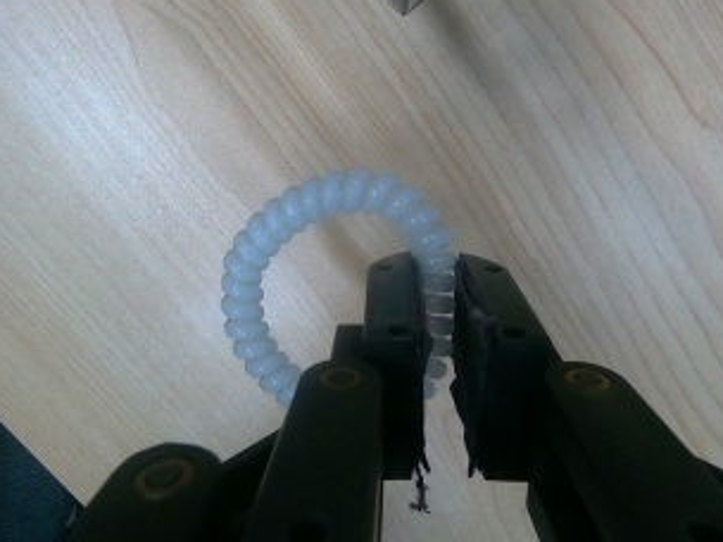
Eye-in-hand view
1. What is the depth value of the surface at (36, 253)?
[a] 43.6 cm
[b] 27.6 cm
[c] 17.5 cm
c
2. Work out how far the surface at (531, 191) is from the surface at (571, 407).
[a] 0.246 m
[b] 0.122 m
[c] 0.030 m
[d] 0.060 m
b
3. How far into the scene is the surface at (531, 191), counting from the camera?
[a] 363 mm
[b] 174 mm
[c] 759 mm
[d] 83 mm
b
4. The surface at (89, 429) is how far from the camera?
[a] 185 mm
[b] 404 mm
a
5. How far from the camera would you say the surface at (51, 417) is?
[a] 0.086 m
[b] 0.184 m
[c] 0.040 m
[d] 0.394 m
b
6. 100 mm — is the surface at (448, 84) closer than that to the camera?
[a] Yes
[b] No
b
